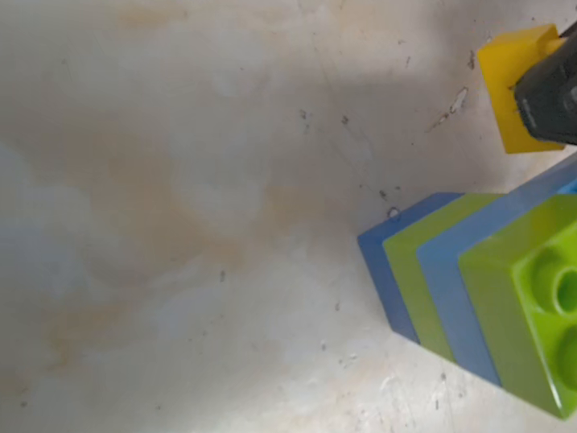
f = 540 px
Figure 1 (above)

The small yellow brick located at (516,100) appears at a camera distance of 13 cm.
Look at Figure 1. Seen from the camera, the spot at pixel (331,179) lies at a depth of 16 cm.
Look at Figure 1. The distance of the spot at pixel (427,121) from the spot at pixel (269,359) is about 8 cm.
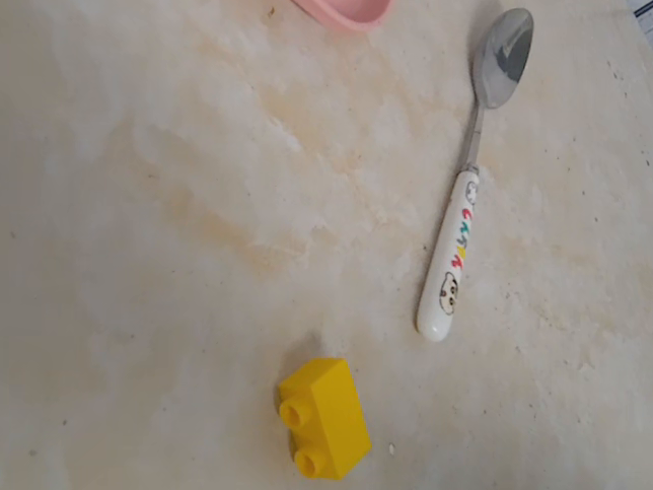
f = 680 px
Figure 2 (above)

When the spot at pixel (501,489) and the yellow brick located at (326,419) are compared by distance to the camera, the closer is the yellow brick located at (326,419).
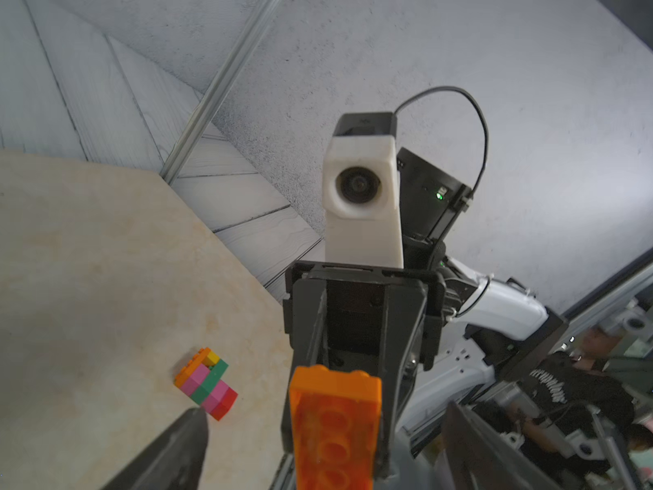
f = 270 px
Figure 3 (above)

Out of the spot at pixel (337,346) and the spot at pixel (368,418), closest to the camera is the spot at pixel (368,418).
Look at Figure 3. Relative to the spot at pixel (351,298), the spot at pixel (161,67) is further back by 51 cm.
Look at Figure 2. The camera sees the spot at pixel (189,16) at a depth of 21 cm.
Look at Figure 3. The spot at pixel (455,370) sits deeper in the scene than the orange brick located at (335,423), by 33 cm.
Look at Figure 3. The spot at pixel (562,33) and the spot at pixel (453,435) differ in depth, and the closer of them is the spot at pixel (453,435).
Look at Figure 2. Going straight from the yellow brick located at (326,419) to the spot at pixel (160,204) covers 8 cm.
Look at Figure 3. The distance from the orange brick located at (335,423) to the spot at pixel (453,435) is 4 cm.
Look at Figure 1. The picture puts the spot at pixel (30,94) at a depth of 14 cm.
